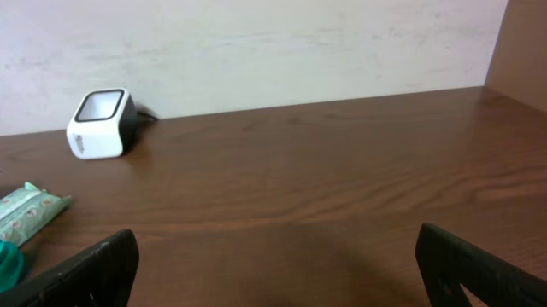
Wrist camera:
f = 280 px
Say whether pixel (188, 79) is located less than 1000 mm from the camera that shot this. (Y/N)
Y
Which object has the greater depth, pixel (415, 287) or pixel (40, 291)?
pixel (415, 287)
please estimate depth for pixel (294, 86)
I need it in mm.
591
